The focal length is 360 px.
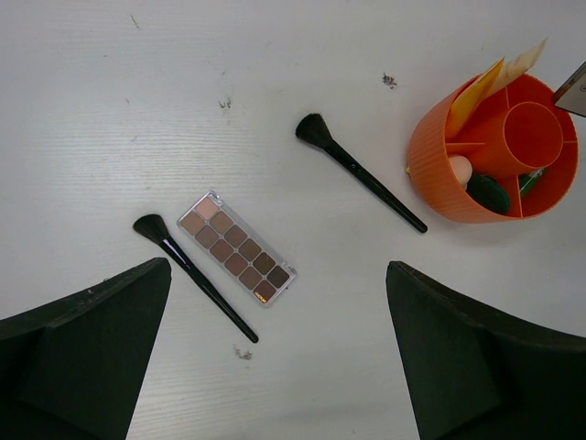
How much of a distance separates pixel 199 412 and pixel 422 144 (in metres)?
0.358

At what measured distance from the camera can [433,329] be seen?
10.0 cm

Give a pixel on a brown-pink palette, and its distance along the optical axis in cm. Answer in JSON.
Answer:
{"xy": [236, 248], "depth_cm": 37.9}

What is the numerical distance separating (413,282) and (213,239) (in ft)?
0.934

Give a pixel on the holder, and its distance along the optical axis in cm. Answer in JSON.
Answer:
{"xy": [435, 179], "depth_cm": 35.1}

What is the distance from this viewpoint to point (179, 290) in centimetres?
36.9

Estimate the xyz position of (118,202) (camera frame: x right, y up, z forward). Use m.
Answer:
(-0.176, 0.024, 0.367)

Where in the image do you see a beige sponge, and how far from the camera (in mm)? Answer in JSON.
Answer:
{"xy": [460, 169], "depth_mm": 346}

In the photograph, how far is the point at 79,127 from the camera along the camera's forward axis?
0.367 meters

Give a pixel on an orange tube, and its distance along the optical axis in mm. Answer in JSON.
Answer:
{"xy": [476, 96], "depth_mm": 316}

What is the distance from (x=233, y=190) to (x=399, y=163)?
19.5 cm

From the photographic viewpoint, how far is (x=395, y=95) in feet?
1.397

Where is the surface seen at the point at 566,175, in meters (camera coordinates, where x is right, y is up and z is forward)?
(0.276, 0.050, 0.353)

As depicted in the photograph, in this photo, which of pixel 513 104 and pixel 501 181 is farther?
pixel 513 104

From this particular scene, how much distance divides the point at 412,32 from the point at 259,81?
0.669 ft

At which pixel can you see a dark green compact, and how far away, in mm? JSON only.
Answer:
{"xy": [487, 192], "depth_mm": 347}

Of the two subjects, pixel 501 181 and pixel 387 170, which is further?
pixel 387 170

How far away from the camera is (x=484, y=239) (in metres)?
0.429

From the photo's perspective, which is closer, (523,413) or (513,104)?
(523,413)

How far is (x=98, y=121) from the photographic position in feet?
1.215

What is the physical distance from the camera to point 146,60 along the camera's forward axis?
0.384 metres

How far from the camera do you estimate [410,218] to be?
406 mm
